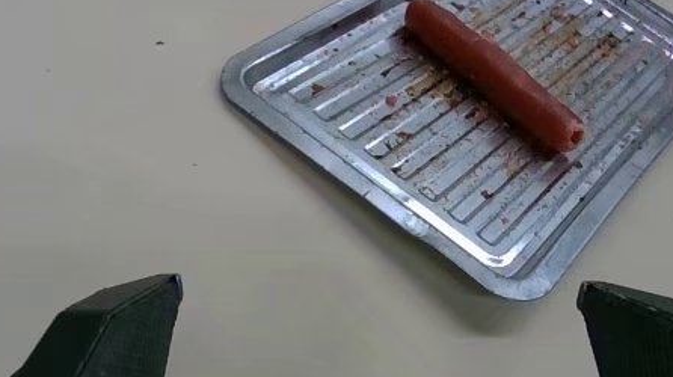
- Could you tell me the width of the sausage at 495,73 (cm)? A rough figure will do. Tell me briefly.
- The real width of the sausage at 495,73 is roughly 2 centimetres.
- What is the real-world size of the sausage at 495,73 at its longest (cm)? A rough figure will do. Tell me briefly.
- The actual length of the sausage at 495,73 is close to 10 centimetres.
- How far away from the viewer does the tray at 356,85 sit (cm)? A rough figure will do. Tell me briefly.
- The camera sees the tray at 356,85 at a depth of 24 centimetres.
